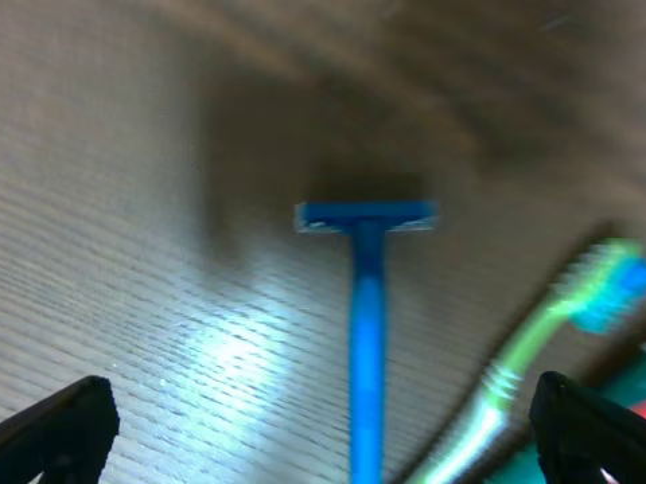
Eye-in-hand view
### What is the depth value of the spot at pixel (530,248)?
14.9 centimeters or so.

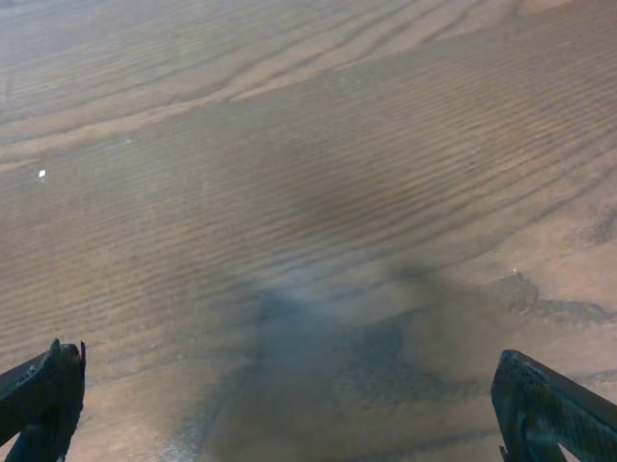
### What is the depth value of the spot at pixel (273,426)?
17.9 centimeters or so.

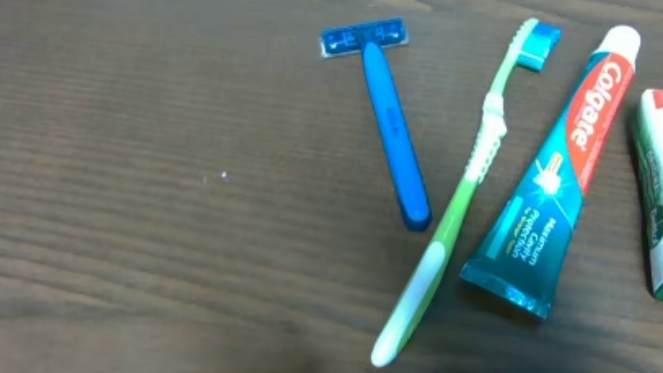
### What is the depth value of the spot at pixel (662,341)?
17.0 centimeters or so.

